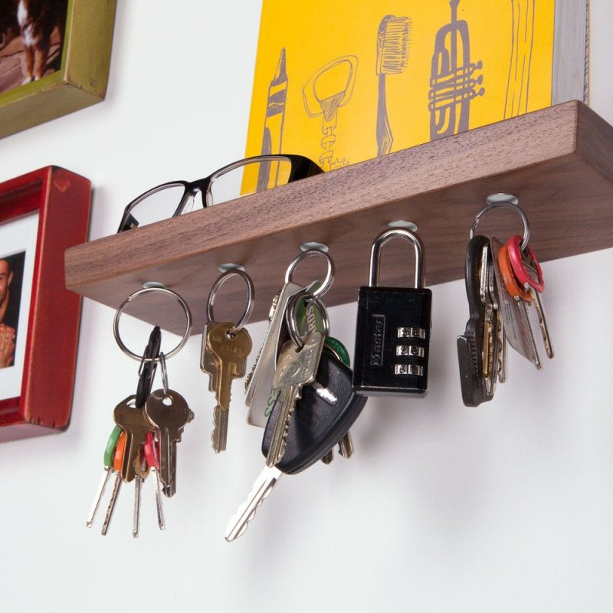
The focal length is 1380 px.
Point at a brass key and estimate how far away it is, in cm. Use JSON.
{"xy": [225, 371], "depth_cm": 62.5}
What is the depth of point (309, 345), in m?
0.58
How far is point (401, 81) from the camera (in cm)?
64.9
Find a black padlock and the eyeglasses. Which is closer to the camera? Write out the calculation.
Black padlock: pixel (393, 329), depth ≈ 54.9 cm
Eyeglasses: pixel (215, 187), depth ≈ 66.0 cm
Depths: 54.9 < 66.0
Answer: black padlock
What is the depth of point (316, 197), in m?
0.57
